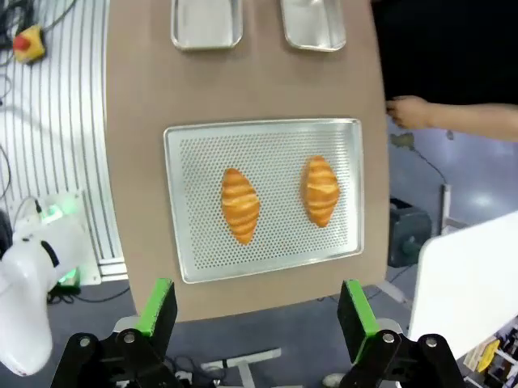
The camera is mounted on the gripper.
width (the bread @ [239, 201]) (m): 0.069
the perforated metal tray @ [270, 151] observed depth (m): 0.571
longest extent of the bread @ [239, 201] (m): 0.132
